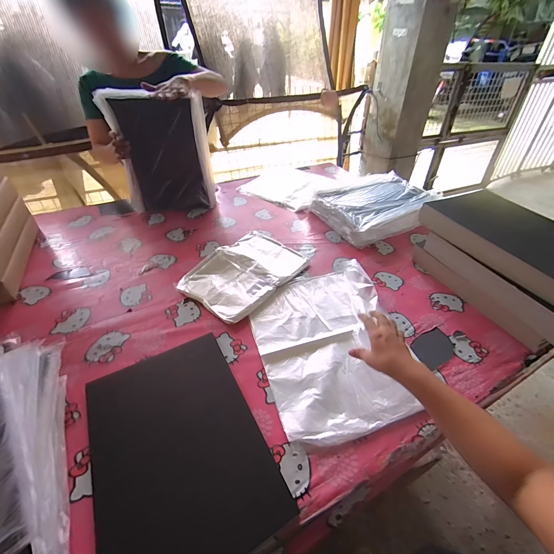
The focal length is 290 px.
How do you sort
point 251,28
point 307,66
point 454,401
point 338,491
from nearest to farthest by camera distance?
point 454,401, point 338,491, point 251,28, point 307,66

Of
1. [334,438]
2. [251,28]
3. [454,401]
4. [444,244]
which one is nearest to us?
[454,401]

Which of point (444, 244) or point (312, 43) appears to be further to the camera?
point (312, 43)

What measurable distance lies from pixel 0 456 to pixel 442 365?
76.3 cm

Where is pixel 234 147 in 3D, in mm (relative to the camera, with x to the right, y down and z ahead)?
(-274, -856, 1915)

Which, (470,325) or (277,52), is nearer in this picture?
(470,325)

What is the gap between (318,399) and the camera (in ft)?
1.835

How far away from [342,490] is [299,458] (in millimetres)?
79

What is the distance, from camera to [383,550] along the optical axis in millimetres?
1052

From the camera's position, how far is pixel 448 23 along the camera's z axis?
1542 mm

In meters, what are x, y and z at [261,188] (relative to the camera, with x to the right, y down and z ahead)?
(-0.064, -0.393, 1.285)

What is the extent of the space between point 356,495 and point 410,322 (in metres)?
0.380

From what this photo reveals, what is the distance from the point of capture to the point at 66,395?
1.941ft

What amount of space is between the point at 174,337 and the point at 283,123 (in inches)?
71.88

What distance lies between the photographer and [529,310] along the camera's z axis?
0.592 meters

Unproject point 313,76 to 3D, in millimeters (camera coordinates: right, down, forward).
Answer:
(257, -1380, 1945)

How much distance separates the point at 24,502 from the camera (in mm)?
407

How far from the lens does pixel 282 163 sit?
7.426 feet

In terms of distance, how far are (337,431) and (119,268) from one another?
2.451 feet

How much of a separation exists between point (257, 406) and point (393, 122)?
214.7 centimetres

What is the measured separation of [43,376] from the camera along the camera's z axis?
0.567m

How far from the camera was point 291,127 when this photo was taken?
2.056 meters

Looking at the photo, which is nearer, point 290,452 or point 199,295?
point 290,452
